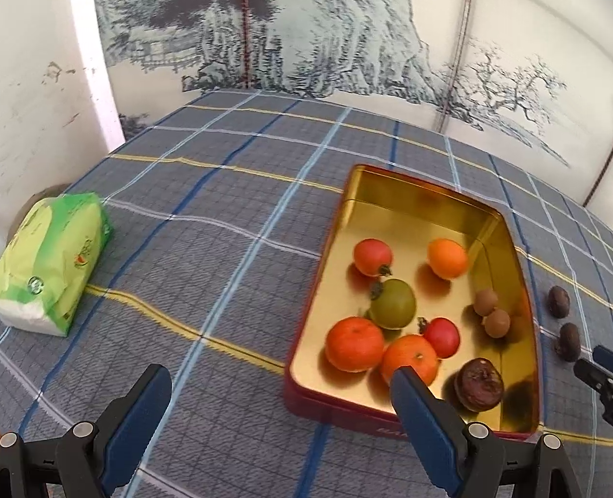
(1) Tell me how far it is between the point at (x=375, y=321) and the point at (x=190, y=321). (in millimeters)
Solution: 140
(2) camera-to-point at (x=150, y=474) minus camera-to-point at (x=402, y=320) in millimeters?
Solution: -77
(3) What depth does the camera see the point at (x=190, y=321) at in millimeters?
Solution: 210
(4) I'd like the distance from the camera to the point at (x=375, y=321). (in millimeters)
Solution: 207
